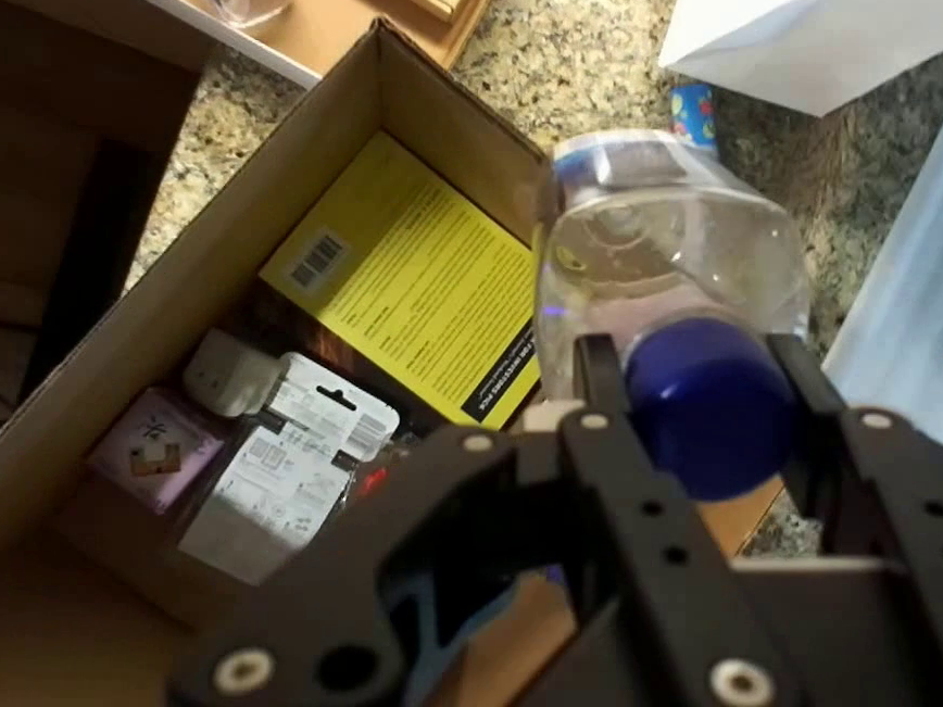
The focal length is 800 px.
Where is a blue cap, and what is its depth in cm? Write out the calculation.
Pixel: (713, 399)
Opposite edges: (668, 325), (756, 486)
Size in the image = √((756 − 668)² + (486 − 325)²) = 183 px
Real size ≈ 3.4 cm
Depth = focal length × real size / size in the image = 800 × 3.4 / 183 = 14.9 cm
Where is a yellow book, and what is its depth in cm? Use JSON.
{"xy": [399, 265], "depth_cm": 58.7}
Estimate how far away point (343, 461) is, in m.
0.60
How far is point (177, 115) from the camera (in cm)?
137.6
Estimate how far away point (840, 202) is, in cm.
59.3
